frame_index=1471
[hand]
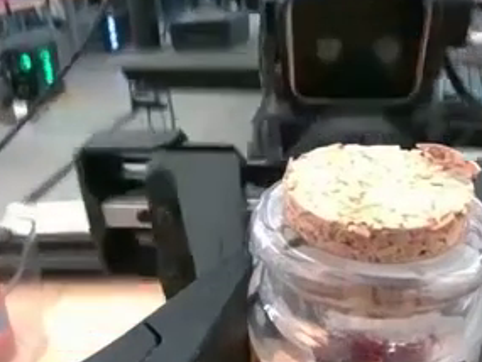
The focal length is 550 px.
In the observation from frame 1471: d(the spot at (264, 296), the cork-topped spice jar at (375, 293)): 0.8 inches
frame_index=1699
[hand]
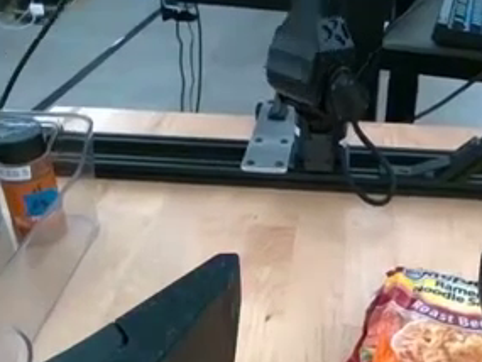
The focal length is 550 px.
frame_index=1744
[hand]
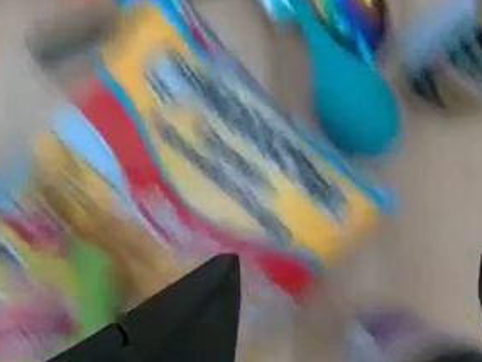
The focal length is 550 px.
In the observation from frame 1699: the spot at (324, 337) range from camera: 16.3 inches
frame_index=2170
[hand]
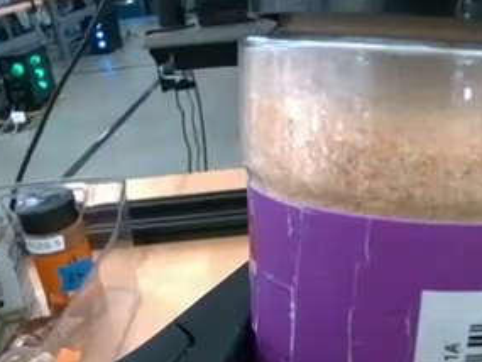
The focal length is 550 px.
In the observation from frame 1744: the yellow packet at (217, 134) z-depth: 8.8 inches
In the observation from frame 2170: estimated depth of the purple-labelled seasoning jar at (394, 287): 2.2 inches
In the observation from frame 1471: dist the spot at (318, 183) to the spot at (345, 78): 4.2 inches
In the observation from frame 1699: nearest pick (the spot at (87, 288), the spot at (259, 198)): The spot at (87, 288)
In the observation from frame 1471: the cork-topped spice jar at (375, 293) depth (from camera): 2.9 inches
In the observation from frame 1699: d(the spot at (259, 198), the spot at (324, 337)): 7.8 inches
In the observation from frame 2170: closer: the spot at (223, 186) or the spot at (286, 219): The spot at (286, 219)
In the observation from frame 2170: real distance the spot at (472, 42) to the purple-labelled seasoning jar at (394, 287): 1.0 inches
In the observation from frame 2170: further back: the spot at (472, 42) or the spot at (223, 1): The spot at (223, 1)
